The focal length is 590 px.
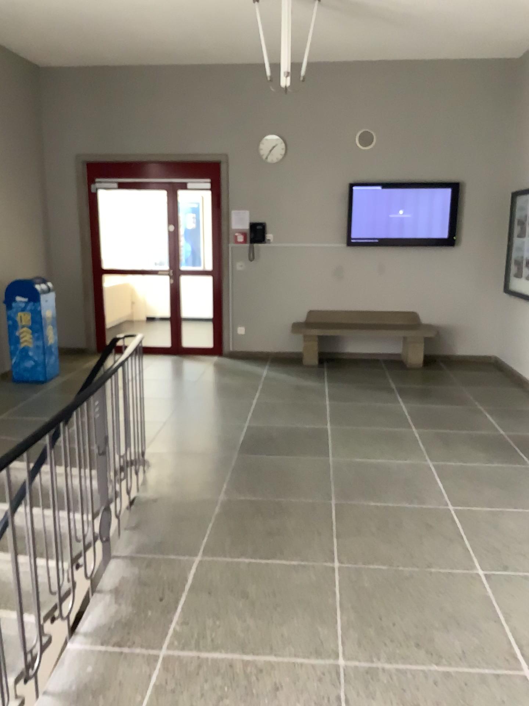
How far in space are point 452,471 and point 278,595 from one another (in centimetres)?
180

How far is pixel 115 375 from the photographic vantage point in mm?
3730

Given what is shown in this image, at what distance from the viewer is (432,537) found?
3.12m

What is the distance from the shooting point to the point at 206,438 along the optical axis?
4609 mm

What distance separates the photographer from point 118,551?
2.98m

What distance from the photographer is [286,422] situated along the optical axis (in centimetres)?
495

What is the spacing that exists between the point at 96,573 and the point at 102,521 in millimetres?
240

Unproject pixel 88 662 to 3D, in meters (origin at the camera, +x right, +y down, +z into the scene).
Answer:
(-0.66, 1.19, 2.22)

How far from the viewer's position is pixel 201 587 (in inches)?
106

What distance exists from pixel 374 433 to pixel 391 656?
2482 mm

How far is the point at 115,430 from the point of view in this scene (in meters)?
3.37

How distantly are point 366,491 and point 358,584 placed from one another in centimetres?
100

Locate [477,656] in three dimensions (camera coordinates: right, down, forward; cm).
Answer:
(82, 119, 227)

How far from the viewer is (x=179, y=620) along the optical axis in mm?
2469

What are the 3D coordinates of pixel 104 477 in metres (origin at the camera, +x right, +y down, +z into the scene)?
(-0.79, 0.66, 2.94)

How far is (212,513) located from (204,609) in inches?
34.7

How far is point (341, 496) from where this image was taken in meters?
3.61
